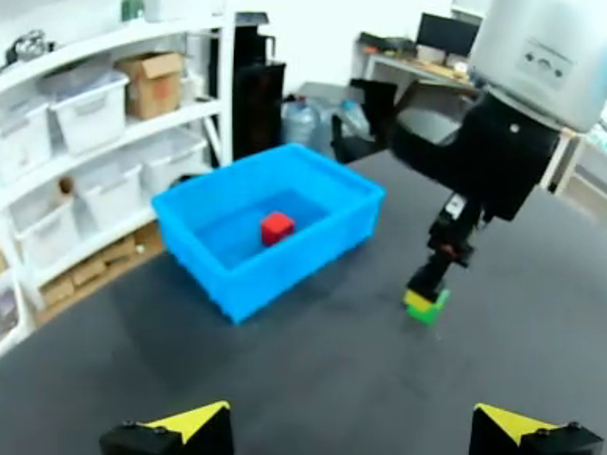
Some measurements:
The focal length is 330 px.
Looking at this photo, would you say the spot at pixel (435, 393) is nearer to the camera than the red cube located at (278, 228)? yes
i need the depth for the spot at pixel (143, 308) roughly 31.8 centimetres
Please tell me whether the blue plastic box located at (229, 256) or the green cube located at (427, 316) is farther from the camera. the blue plastic box
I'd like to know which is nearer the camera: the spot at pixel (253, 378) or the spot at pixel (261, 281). the spot at pixel (253, 378)
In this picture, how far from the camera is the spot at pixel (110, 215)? roughly 129.1 centimetres
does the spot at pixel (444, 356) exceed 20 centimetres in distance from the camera yes
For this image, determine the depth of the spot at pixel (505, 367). roughly 27.6 centimetres
